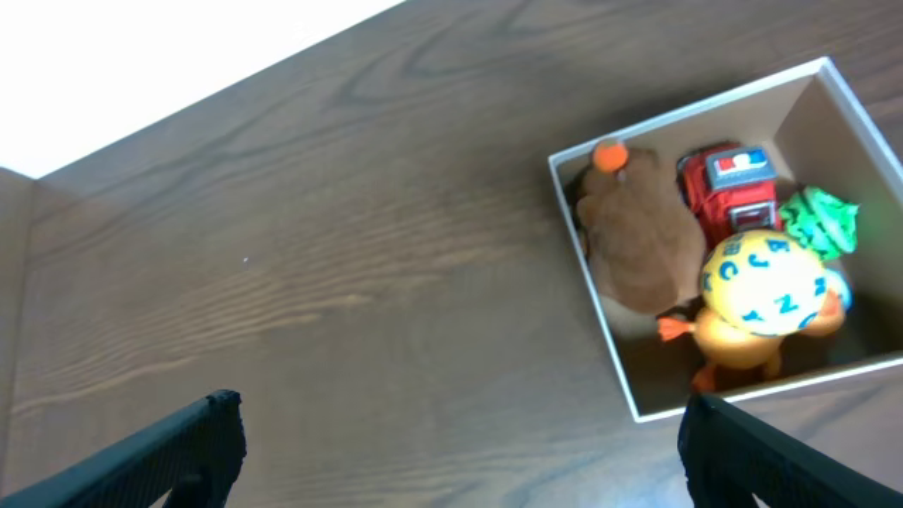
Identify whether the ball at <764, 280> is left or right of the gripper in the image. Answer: Right
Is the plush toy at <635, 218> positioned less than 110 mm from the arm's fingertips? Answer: No
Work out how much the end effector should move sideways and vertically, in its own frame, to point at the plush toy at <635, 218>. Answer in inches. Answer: 4.7 in right and 1.5 in down
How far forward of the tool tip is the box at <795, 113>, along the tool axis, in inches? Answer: 10.7 in
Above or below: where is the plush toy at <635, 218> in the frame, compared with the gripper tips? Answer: Above
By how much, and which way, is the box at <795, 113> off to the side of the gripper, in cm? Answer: 24.7 cm right
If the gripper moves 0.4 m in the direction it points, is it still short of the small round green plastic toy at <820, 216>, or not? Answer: No
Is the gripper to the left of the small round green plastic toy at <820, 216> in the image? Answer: Yes
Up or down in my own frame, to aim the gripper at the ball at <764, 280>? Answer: Down
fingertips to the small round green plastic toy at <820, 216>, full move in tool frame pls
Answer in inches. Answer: 9.3 in right, 1.4 in down and 8.1 in forward
